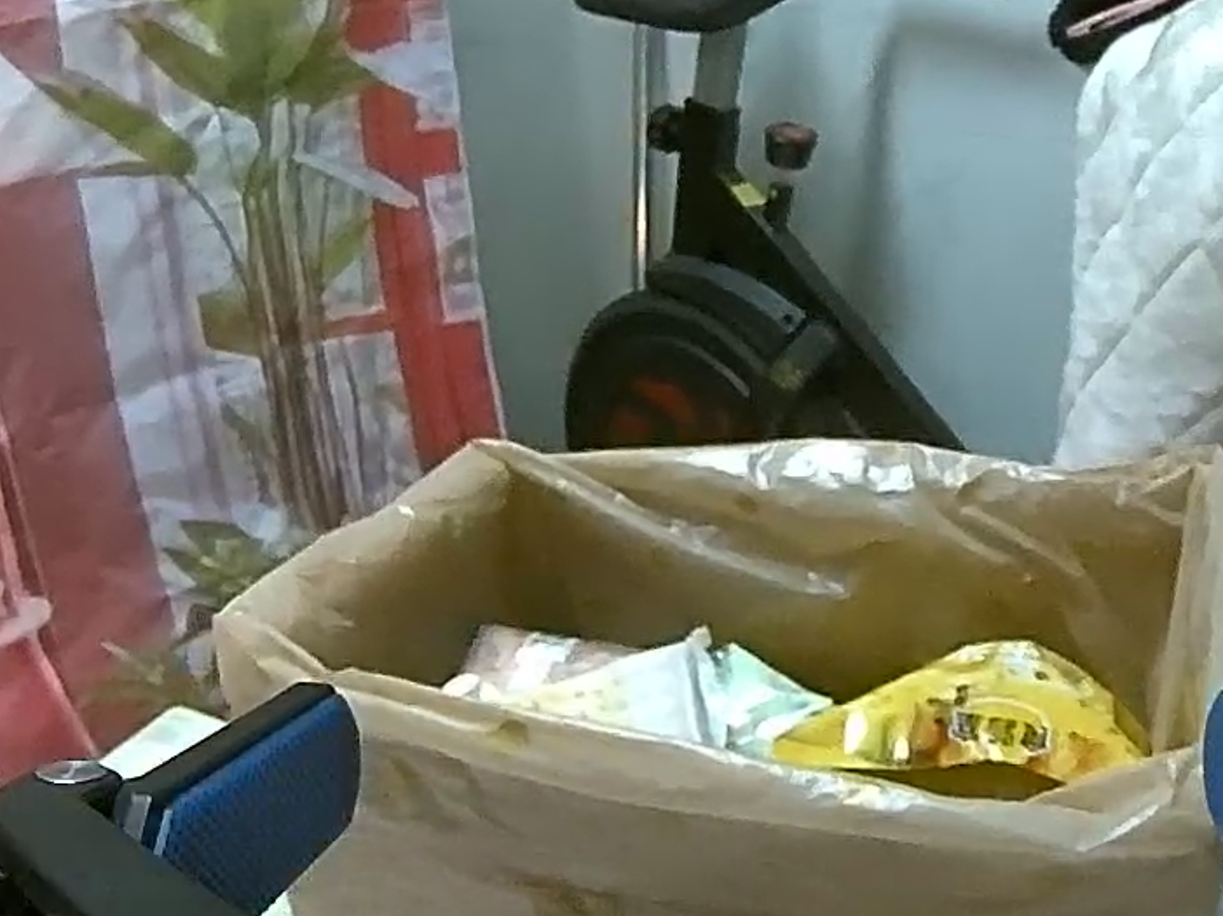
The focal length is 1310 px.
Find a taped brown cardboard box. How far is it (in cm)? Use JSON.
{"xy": [527, 878], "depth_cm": 36.0}
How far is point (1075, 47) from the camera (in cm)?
111.3
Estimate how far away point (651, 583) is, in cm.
53.8
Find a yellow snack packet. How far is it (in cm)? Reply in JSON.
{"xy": [1012, 705], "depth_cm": 42.2}
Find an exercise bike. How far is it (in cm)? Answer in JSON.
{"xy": [731, 342], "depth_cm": 144.7}
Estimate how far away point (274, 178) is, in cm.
114.3
